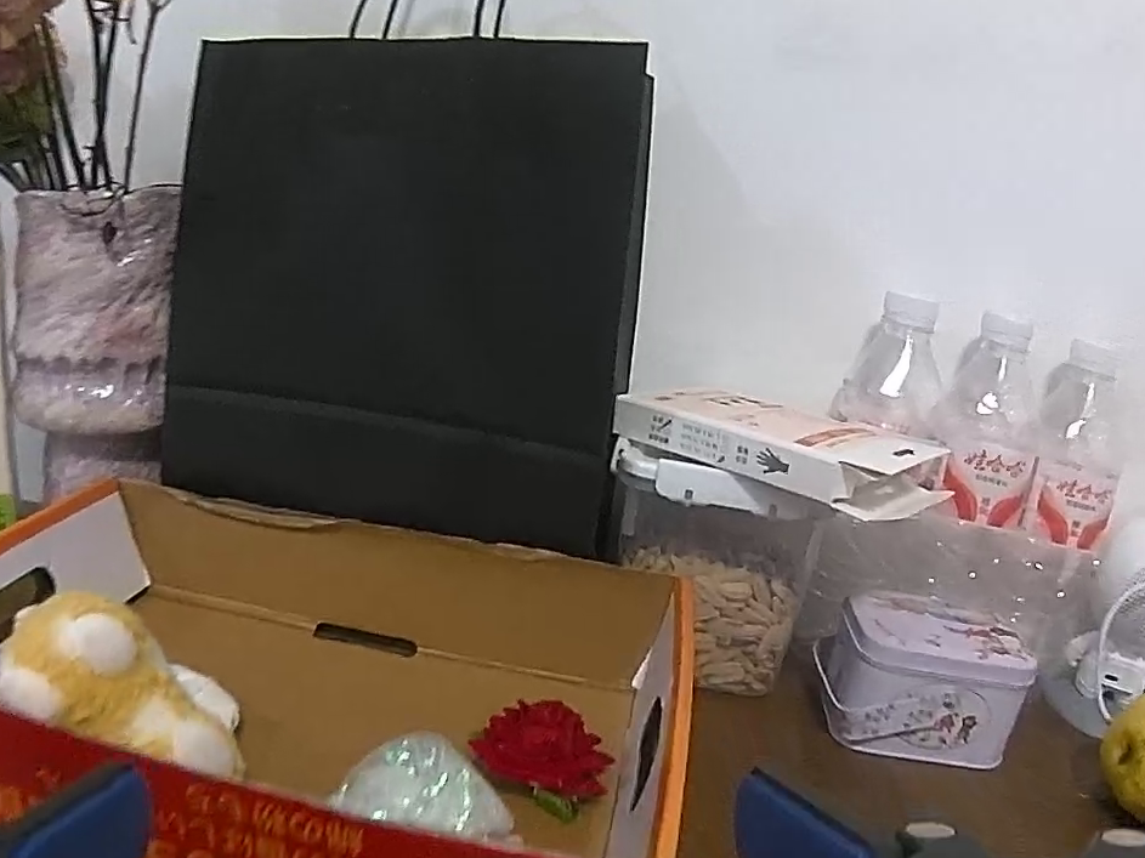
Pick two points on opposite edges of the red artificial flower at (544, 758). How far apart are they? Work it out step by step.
Actual span ~ 5.4 cm
Edges: (503, 709), (584, 806)
Apparent span = sqrt((584 - 503)**2 + (806 - 709)**2) = 126 px
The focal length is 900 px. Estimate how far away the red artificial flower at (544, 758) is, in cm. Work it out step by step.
Depth = focal length * actual span / apparent span = 900 * 5.4 / 126 = 38.6 cm
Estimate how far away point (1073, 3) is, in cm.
36.0
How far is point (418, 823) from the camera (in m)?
0.268
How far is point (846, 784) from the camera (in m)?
0.392
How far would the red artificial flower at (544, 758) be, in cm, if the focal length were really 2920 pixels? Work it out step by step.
Depth = focal length * actual span / apparent span = 2920 * 5.4 / 126 = 125.1 cm
